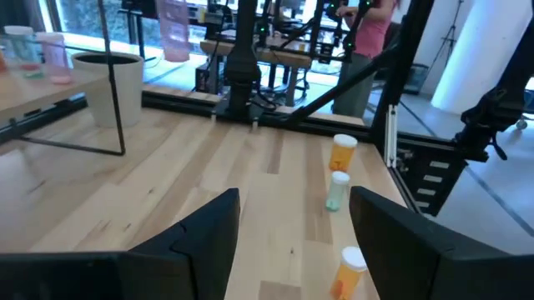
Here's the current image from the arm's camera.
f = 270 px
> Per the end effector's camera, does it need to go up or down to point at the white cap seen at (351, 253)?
down
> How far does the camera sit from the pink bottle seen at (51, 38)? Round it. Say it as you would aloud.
thirty-four centimetres
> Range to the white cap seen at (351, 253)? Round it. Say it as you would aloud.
twenty-eight centimetres
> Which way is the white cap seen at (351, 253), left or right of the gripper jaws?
right
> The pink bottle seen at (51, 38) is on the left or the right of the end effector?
left
